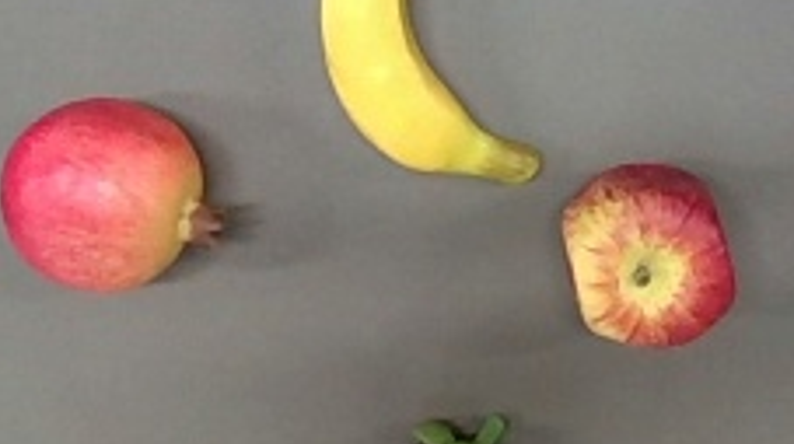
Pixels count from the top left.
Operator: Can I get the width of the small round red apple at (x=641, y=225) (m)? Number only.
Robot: 0.059
